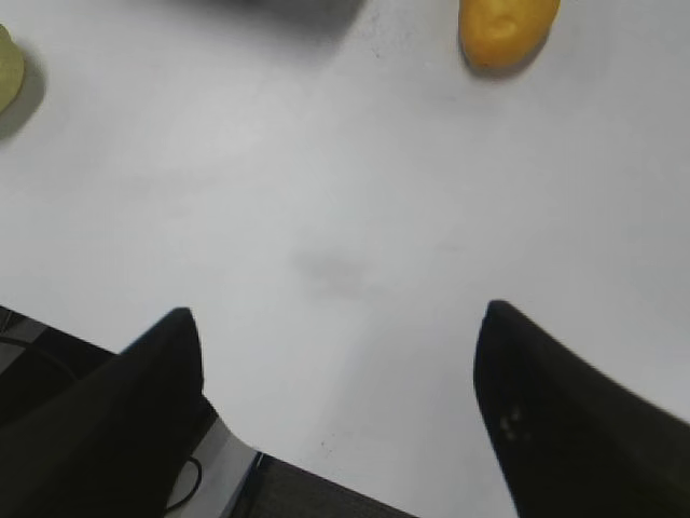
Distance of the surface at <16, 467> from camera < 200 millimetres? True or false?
true
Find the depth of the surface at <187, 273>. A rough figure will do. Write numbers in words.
three hundred seventy-one millimetres
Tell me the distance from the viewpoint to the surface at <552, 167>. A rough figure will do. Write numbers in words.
three hundred seventy-one millimetres
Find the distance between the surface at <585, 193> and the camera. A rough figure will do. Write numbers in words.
three hundred seventy-one millimetres
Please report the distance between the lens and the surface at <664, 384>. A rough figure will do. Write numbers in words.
three hundred seventy-three millimetres
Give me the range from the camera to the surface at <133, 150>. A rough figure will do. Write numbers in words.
three hundred sixty-nine millimetres
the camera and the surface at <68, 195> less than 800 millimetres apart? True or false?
true
